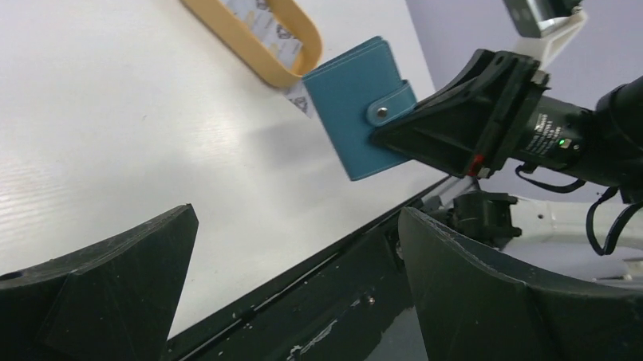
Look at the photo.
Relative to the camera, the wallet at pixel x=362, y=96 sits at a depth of 28.6cm.
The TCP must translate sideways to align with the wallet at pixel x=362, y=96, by 4.7cm to the right.
